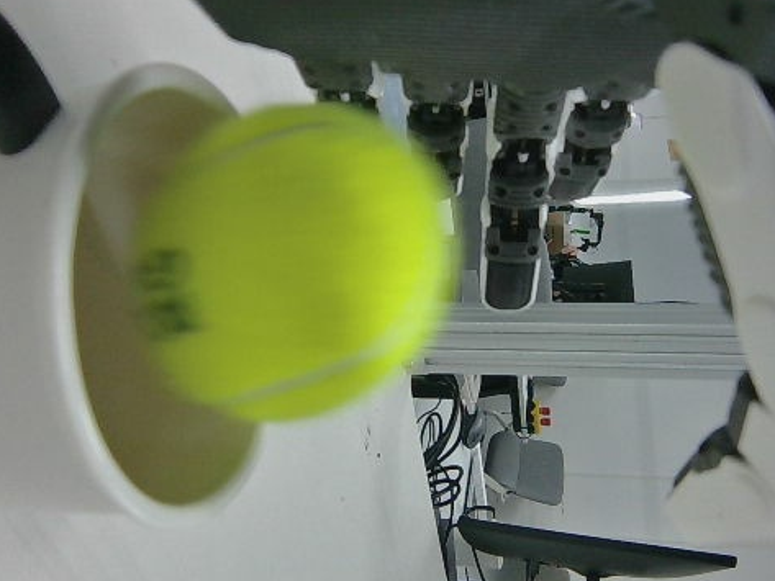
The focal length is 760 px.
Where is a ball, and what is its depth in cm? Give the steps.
Location: (292, 262)
Edges: (142, 299), (446, 223)
Apparent span = √((446 − 142)² + (299 − 223)²) = 313 px
Actual span ≈ 5.9 cm
Distance from the camera = focal length × actual span ÷ apparent span = 760 × 5.9 ÷ 313 = 14.3 cm
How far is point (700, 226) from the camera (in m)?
0.10
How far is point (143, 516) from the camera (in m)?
0.14
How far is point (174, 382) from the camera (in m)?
0.15
